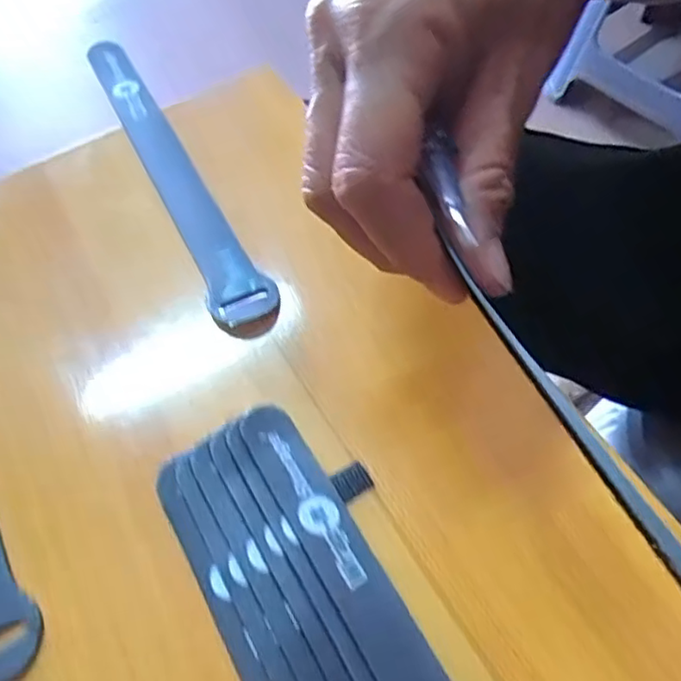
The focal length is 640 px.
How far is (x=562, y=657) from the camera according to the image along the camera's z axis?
0.180 meters

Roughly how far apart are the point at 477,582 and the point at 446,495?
2.8 centimetres

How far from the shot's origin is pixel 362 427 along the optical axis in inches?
8.71

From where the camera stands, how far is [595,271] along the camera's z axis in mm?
382

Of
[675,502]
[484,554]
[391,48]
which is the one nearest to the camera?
[391,48]

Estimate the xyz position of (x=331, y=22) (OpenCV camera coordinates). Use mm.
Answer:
(-2, -84, 171)

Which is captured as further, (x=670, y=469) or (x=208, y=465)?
(x=670, y=469)

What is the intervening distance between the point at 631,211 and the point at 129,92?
277 millimetres

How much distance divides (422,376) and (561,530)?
6.9cm

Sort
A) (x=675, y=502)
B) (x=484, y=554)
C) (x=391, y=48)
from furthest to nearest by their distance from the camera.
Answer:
(x=675, y=502)
(x=484, y=554)
(x=391, y=48)

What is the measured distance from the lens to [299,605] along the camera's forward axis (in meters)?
0.187

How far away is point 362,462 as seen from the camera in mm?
215

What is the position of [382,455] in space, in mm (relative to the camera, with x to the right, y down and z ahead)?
(14, 39, 216)

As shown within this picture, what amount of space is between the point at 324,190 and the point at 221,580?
0.120m

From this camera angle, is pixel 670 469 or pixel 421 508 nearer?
pixel 421 508

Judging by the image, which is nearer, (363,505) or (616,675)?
(616,675)

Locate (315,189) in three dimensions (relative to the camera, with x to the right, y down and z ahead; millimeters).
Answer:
(-7, -42, 178)

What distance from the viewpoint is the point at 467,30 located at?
0.542 ft

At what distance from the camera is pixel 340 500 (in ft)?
0.679

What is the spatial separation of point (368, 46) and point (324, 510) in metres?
0.134

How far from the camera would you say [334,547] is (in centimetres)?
19.5

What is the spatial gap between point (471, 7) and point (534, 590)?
0.535 ft

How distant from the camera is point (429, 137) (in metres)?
0.166
